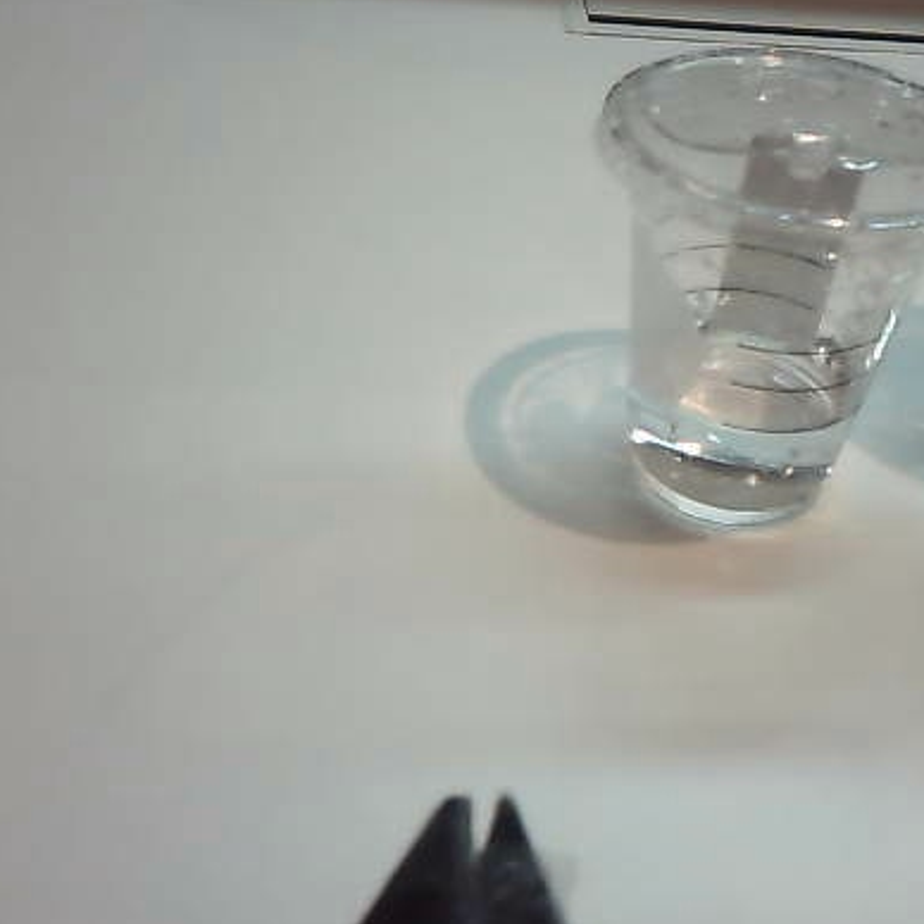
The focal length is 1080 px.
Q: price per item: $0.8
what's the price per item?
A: $0.8 per item
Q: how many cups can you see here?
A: there's one cup.
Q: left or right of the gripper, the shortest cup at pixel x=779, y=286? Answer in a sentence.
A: Measured against the claw, the shortest cup at pixel x=779, y=286 lies right.
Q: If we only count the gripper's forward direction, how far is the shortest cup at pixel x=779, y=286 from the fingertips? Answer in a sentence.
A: The gripper's remaining advance to be level with the shortest cup at pixel x=779, y=286 is 16.4 cm.
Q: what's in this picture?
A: a clear plastic cup with marked lines on its side stands on a pale surface, with the dark tips of a gripper at the bottom edge.
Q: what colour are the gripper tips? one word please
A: black
